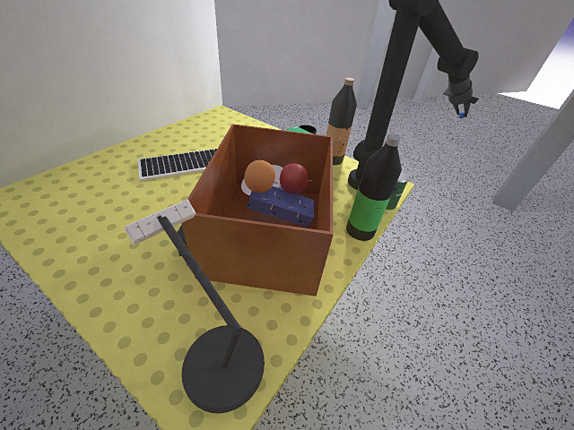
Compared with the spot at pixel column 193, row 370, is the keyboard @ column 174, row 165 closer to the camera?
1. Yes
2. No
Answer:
2
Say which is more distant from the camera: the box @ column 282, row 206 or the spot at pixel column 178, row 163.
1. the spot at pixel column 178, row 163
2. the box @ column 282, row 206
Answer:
1
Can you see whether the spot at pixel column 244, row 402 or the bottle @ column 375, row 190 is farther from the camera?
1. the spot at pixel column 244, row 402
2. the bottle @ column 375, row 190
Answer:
2
